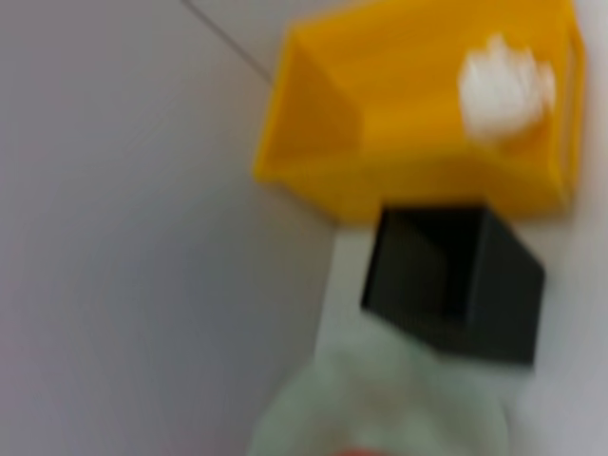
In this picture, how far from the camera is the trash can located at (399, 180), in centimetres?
41.1 cm.
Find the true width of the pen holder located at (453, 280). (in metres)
0.124 m.
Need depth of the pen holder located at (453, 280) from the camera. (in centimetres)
44.5 cm.
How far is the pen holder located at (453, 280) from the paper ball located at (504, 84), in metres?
0.151 m.
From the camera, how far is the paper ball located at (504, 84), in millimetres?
430 mm.
